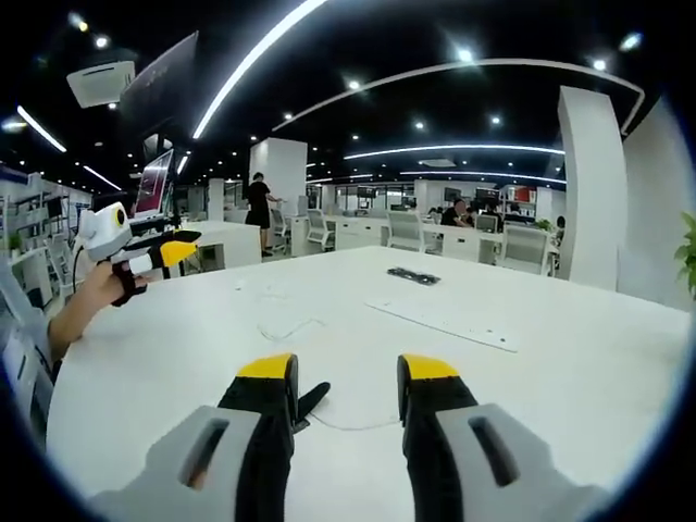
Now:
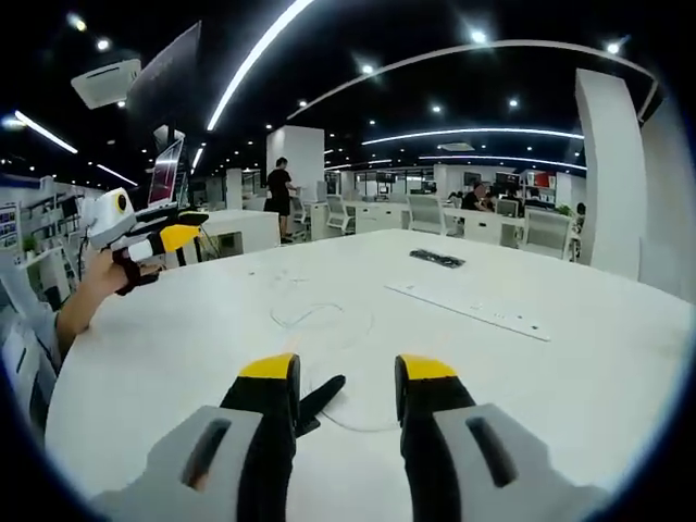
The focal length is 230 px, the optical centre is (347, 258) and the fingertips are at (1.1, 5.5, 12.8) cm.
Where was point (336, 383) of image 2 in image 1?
[322, 389]
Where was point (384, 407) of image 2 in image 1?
[366, 410]
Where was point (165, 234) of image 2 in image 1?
[165, 249]
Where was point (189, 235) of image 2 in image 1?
[187, 251]
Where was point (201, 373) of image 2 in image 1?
[191, 383]
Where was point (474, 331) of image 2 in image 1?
[445, 344]
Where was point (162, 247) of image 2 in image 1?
[162, 262]
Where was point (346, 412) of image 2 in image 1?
[333, 414]
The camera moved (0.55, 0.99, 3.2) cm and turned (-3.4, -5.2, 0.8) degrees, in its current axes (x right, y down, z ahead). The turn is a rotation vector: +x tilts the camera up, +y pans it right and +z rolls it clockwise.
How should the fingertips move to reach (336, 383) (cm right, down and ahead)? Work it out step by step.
Same point in image 1: (322, 389)
Lens distortion: too large to triangulate
Depth by eye ≈ 18.4 cm
Right of the camera ≈ -0.9 cm
Down from the camera ≈ 11.1 cm
Offset = (right, down, depth) - fingertips = (-0.9, 11.1, 18.4) - (1.1, 5.5, 12.8) = (-2.0, 5.6, 5.6) cm
Between the fingers? no
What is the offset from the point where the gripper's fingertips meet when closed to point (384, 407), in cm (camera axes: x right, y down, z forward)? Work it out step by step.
Same point in image 1: (366, 410)
Lens distortion: too large to triangulate
Depth by eye ≈ 16.9 cm
Right of the camera ≈ 3.3 cm
Down from the camera ≈ 13.0 cm
Offset = (right, down, depth) - fingertips = (3.3, 13.0, 16.9) - (1.1, 5.5, 12.8) = (2.2, 7.5, 4.1) cm
Between the fingers? no
